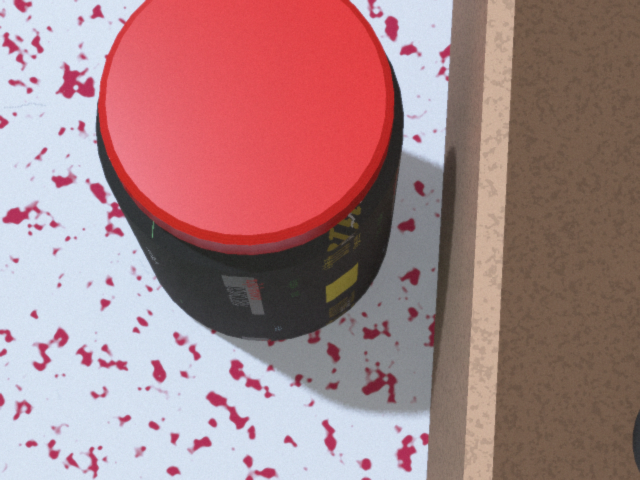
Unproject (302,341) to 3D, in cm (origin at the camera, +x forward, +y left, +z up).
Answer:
(54.1, 0.5, -3.1)

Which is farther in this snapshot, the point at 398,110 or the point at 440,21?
the point at 440,21

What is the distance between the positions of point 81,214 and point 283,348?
0.248ft

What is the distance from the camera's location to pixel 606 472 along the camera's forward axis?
0.529 metres

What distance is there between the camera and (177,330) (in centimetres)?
54.2

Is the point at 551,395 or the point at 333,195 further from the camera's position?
the point at 551,395

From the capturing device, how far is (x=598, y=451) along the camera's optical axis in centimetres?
53.0

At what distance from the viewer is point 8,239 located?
54.8 centimetres

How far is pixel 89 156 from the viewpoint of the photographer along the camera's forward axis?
55.4cm

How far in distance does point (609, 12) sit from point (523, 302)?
97 mm

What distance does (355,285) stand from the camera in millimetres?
506

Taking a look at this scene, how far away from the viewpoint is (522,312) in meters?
0.539

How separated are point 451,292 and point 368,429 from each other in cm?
9.2

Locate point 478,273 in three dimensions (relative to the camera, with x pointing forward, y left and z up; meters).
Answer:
(0.372, -0.033, -0.007)

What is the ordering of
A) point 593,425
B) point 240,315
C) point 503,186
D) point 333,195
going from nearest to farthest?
point 503,186, point 333,195, point 240,315, point 593,425

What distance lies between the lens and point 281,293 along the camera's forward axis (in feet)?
1.513

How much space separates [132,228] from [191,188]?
46 mm
